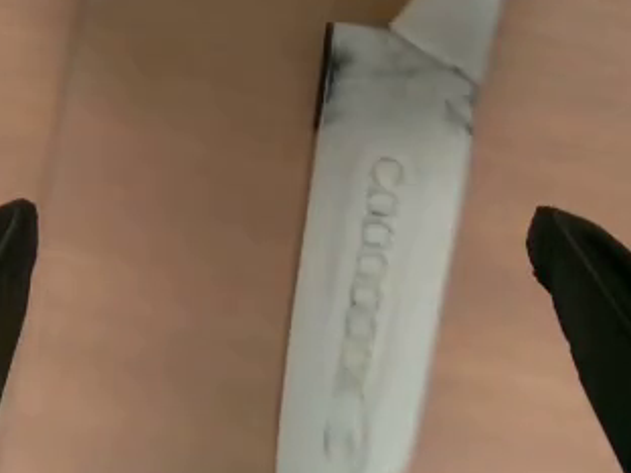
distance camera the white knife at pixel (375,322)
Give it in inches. 7.6 inches
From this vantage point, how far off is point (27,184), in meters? 0.193 meters
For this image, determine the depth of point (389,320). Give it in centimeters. 19.4 centimeters
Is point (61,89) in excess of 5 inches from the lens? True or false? True
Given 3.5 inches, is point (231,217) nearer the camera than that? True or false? False
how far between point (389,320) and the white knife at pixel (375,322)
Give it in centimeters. 0.4 centimeters
